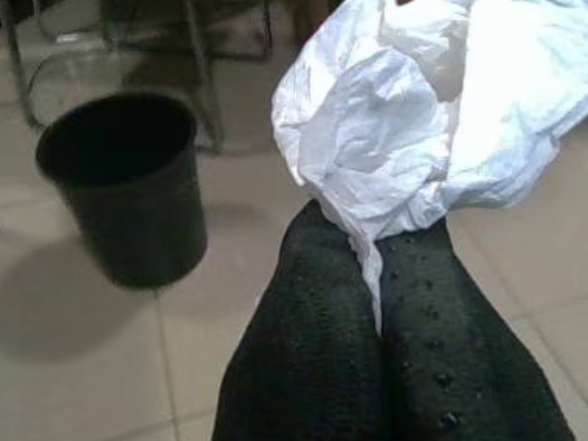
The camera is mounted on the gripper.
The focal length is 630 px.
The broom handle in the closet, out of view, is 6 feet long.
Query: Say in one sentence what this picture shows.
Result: Your two dark gripper fingers are at a crumpled white plastic bag above a tiled floor, with a dark bin standing to the left.
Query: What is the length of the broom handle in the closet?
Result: 6 feet
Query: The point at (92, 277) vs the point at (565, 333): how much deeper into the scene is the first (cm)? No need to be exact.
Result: approximately 15 cm
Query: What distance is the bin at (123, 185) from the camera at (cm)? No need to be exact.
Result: approximately 88 cm
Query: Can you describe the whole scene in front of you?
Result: You are looking down at a floor of pale tiles, with your dark, textured gripper fingers reaching up from the bottom of the view to a crumpled white bag. A dark, empty-looking bin stands on the left, and metal tube legs of some furniture are visible behind it.
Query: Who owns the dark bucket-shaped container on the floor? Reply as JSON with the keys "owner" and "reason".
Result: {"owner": null, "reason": "I can't tell who owns it from the photo."}
